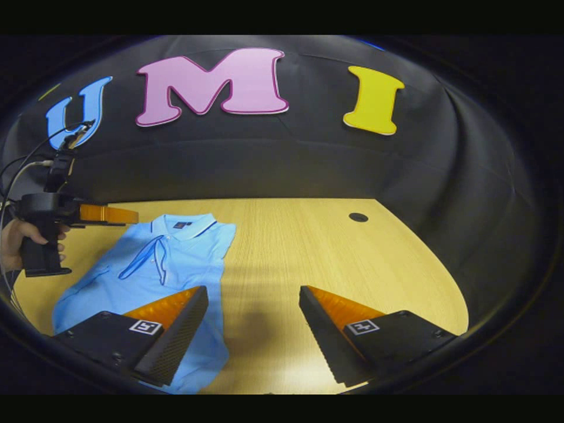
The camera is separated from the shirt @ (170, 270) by 26 cm.
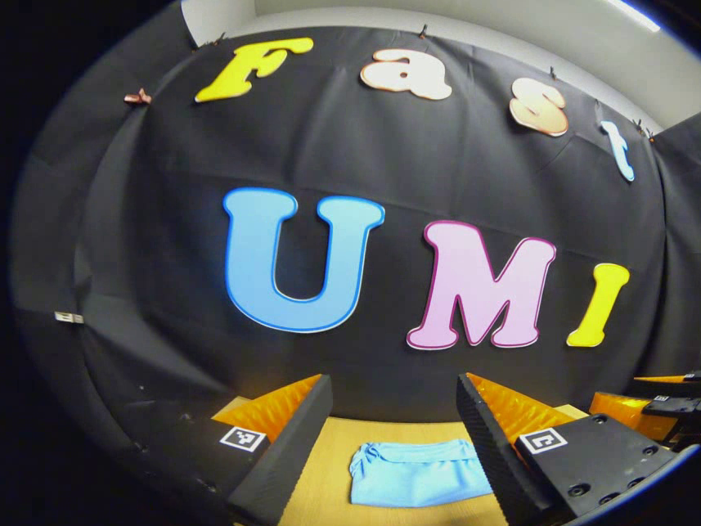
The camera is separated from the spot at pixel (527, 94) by 50 cm.
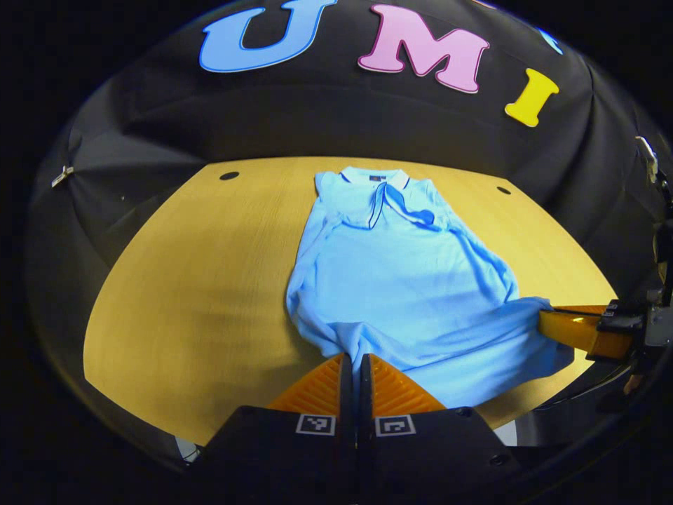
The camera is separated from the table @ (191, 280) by 26 cm.
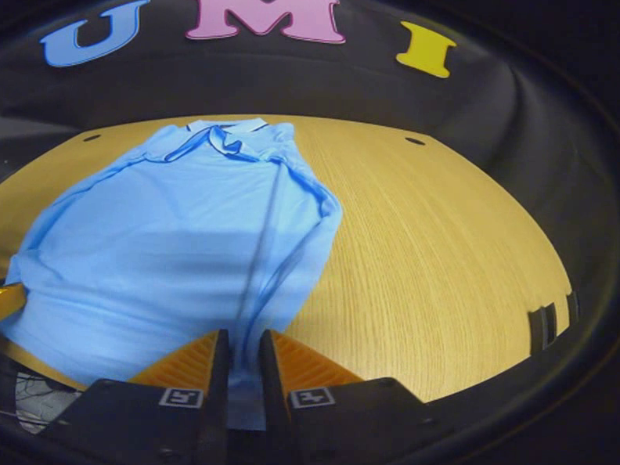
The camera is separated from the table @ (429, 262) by 23 cm.
